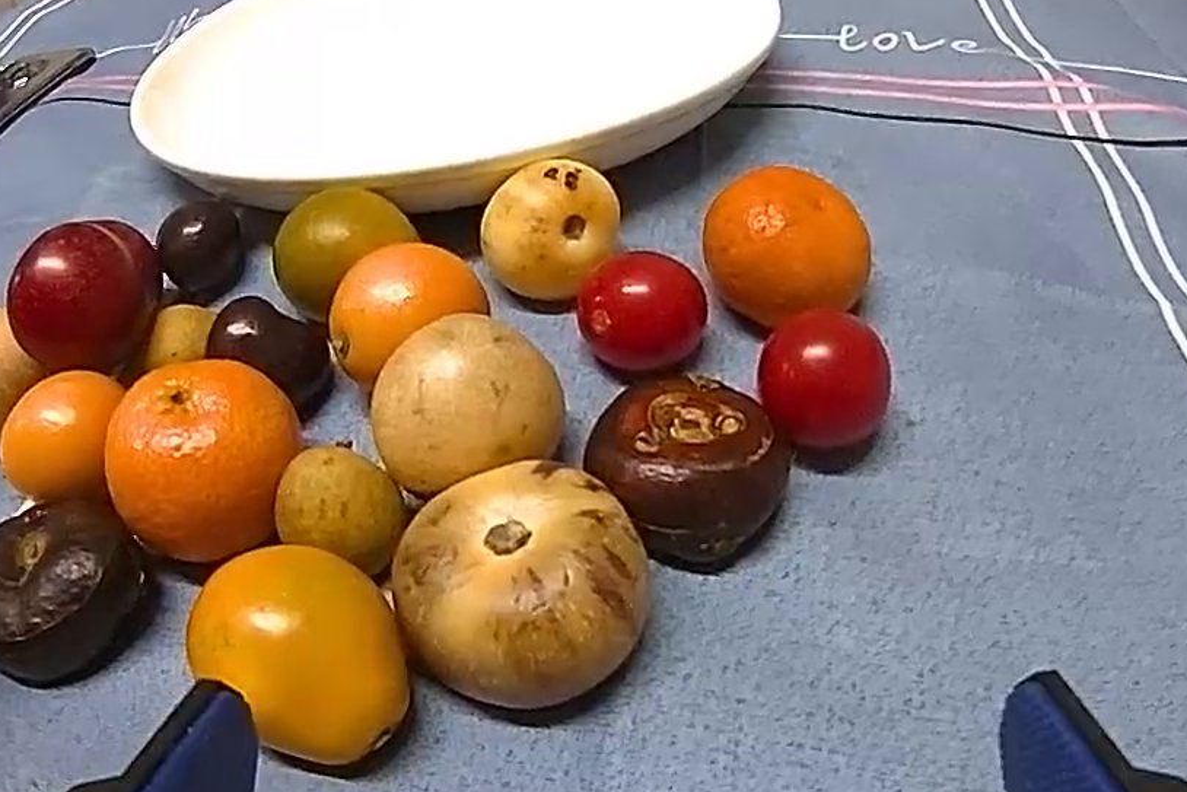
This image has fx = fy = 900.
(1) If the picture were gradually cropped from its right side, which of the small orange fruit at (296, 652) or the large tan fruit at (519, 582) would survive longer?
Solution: The small orange fruit.
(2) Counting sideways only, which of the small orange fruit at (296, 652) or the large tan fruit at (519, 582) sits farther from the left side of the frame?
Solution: The large tan fruit.
